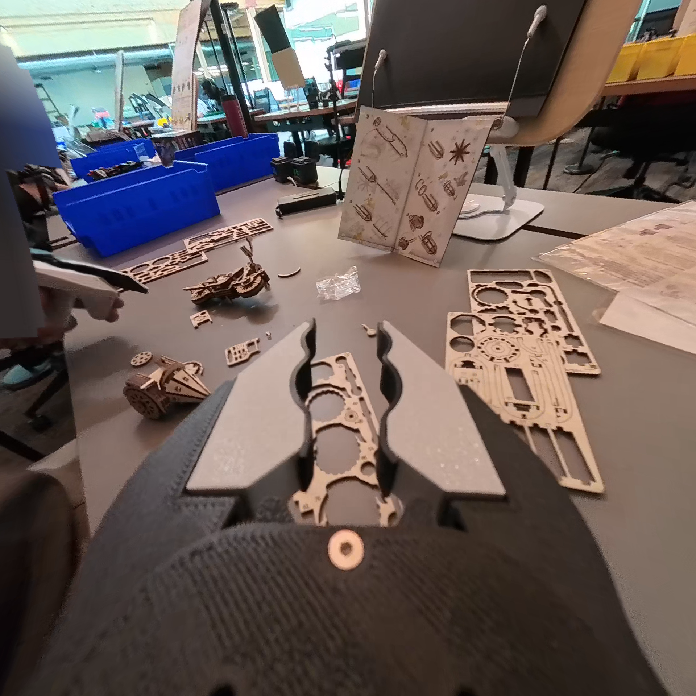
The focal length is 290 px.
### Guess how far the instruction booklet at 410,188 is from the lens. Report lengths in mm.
Roughly 401 millimeters.

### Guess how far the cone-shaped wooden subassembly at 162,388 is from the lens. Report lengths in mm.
Roughly 250 millimeters.

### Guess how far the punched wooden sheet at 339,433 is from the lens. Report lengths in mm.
Roughly 226 millimeters.

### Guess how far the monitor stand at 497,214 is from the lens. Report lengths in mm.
Roughly 476 millimeters.

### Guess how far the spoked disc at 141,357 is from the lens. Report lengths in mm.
Roughly 327 millimeters.

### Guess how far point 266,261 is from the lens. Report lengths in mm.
Roughly 475 millimeters.

